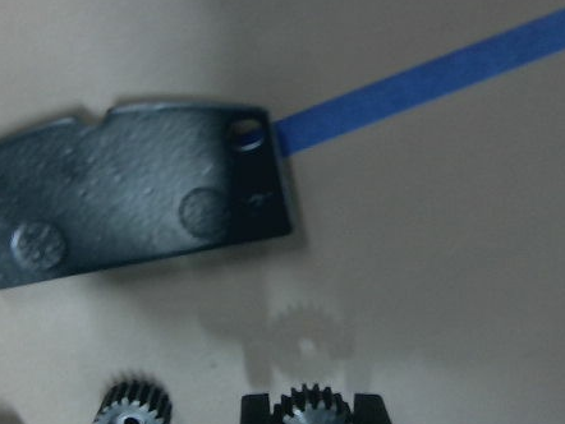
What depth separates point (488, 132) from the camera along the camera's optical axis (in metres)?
0.164

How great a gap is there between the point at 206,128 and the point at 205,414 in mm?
90

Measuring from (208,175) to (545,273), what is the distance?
0.101 metres

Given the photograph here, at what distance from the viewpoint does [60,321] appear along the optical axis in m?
0.174

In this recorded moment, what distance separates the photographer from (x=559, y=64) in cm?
16.0

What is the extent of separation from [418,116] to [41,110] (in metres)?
0.102

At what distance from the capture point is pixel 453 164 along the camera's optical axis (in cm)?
16.5

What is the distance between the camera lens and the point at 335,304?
174mm

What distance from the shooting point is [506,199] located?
16.8 cm

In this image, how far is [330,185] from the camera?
0.166 meters

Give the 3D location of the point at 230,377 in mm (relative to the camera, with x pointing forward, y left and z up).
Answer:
(179, 16, -50)

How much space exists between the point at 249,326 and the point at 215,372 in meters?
0.018

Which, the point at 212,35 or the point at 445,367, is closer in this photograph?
the point at 212,35

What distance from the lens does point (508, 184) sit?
0.167 m

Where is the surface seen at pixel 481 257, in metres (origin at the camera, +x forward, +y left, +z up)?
(0.172, -0.057, -0.013)

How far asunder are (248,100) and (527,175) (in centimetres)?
8.0

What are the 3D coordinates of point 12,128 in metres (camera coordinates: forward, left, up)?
(0.160, 0.074, 0.023)

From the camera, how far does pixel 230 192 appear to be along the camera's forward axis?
15.5 cm

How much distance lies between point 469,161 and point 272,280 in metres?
0.064

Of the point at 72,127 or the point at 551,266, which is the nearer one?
the point at 72,127
